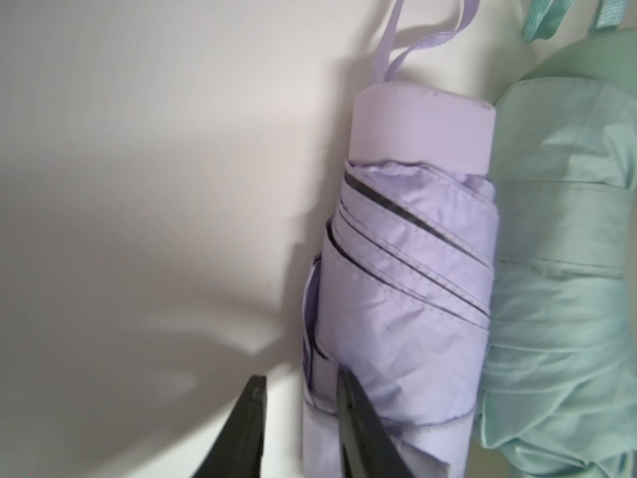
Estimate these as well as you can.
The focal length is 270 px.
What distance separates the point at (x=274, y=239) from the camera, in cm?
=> roughly 9.4 centimeters
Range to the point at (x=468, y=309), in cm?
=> roughly 8.6 centimeters
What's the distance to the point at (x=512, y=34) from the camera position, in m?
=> roughly 0.133 meters
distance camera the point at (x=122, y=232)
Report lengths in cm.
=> roughly 7.1 centimeters
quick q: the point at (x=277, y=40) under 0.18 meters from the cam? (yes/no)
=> yes
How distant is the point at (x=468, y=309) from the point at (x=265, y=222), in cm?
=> roughly 6.9 centimeters
